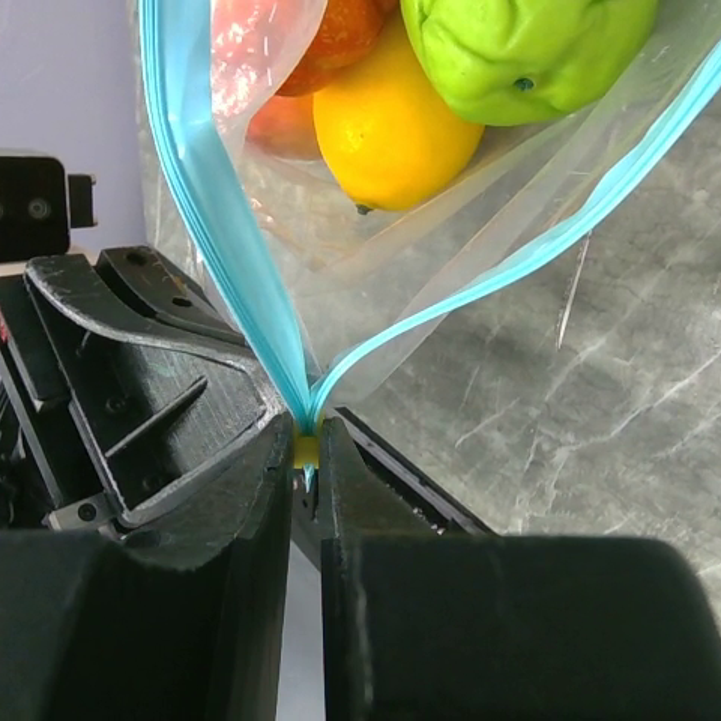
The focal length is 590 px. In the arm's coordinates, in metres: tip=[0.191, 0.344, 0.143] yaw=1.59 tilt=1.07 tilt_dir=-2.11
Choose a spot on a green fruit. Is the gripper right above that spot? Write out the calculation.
Green fruit: at (508, 60)
Where the gripper would land: (618, 335)
Gap right in the image ≈ -0.002 m
Gap up in the image ≈ 0.087 m
Image right, in the arm's axes = (cos(yaw), sin(yaw)) = (cos(1.59), sin(1.59)) = (-0.019, 1.000)
Image up, in the arm's axes = (-sin(yaw), cos(yaw)) = (-1.000, -0.019)
Move = gap right × image right + gap up × image up = -0.002 × (-0.019, 1.000) + 0.087 × (-1.000, -0.019) = (-0.087, -0.004) m
Goal = tip + move = (0.191, 0.344) + (-0.087, -0.004) = (0.104, 0.340) m
Length of the move = √((-0.087)² + (-0.004)²) = 0.087 m
Lined up (within 0.02 m)? 0.087 ≥ 0.02, so no
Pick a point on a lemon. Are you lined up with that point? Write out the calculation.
Lemon: at (395, 146)
Where the gripper would land: (618, 335)
Gap right in the image ≈ -0.056 m
Gap up in the image ≈ 0.064 m
Image right, in the arm's axes = (cos(yaw), sin(yaw)) = (cos(1.59), sin(1.59)) = (-0.019, 1.000)
Image up, in the arm's axes = (-sin(yaw), cos(yaw)) = (-1.000, -0.019)
Move = gap right × image right + gap up × image up = -0.056 × (-0.019, 1.000) + 0.064 × (-1.000, -0.019) = (-0.063, -0.057) m
Goal = tip + move = (0.191, 0.344) + (-0.063, -0.057) = (0.128, 0.287) m
Length of the move = √((-0.063)² + (-0.057)²) = 0.085 m
Lined up (within 0.02 m)? 0.085 ≥ 0.02, so no
